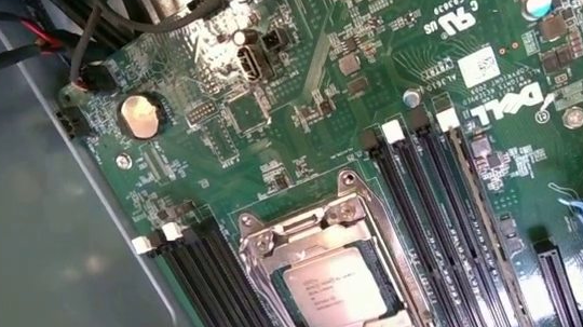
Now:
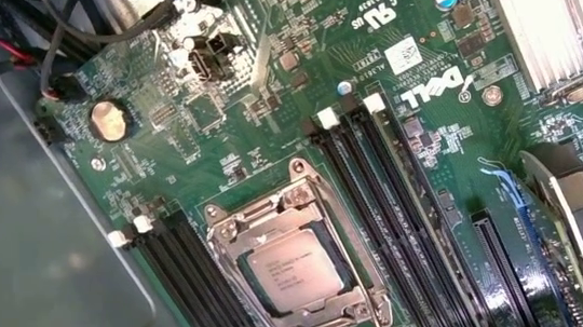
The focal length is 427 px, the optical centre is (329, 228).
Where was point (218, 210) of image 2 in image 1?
[254, 220]
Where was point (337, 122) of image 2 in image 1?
[402, 136]
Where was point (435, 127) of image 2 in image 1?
[505, 148]
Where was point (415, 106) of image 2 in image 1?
[485, 123]
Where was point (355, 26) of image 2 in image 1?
[428, 31]
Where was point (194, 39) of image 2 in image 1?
[245, 33]
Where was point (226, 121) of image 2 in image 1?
[271, 125]
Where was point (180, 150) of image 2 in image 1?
[217, 153]
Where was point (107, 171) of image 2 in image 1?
[133, 169]
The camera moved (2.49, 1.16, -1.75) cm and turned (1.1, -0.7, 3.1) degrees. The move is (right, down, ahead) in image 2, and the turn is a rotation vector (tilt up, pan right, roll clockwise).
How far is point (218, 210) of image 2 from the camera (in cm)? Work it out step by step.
Same point in image 1: (254, 220)
Lens distortion: small
Without the rotation = (254, 220) rotated by (-1.1, 0.7, -3.1) degrees = (259, 232)
Disparity in x = 259 - 218 = 41 px
Pixels from centre = 259 - 329 = -70 px
Depth = (focal length · move right - pixels from centre · move ahead) / disparity = (427 · 2.49 - (-70) · (-1.75)) / 41 = (1063.23 - 122.5) / 41 = 940.73 / 41 = 22.9 cm
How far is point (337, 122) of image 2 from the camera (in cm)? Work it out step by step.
Same point in image 1: (402, 136)
Lens distortion: small
Without the rotation = (402, 136) rotated by (-1.1, 0.7, -3.1) degrees = (402, 140)
Disparity in x = 402 - 337 = 65 px
Pixels from centre = 402 - 329 = 73 px
Depth = (focal length · move right - pixels from centre · move ahead) / disparity = (427 · 2.49 - 73 · (-1.75)) / 65 = (1063.23 - (-127.75)) / 65 = 1190.98 / 65 = 18.3 cm
